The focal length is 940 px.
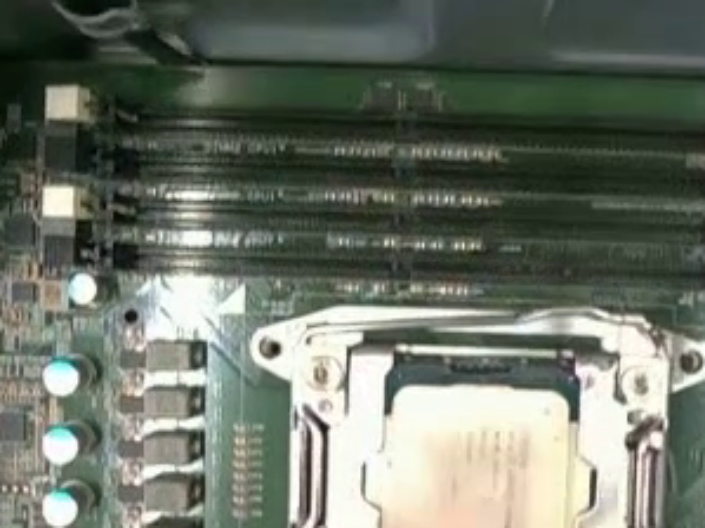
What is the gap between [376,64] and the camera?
0.719 feet

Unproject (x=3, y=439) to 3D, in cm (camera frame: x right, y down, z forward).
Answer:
(-8.0, 4.1, 21.9)

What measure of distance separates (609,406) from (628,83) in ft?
0.238

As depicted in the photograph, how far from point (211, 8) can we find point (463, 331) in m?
0.085

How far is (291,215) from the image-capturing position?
21.5cm

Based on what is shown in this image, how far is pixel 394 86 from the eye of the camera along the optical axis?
8.53 inches

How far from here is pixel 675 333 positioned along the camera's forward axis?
0.677ft

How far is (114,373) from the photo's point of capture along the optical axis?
8.58 inches

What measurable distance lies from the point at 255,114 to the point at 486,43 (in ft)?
0.176

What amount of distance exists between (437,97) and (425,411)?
71 mm

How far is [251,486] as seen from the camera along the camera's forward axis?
21.3 centimetres

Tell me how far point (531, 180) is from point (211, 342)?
81 mm

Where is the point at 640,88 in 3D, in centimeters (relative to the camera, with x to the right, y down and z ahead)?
(6.5, -3.9, 20.9)

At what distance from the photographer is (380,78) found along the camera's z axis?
21.7 cm

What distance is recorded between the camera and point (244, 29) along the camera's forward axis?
0.208m

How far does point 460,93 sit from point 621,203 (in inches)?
1.73

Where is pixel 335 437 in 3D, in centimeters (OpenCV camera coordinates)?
(-0.4, 3.9, 20.7)

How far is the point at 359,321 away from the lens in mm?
210
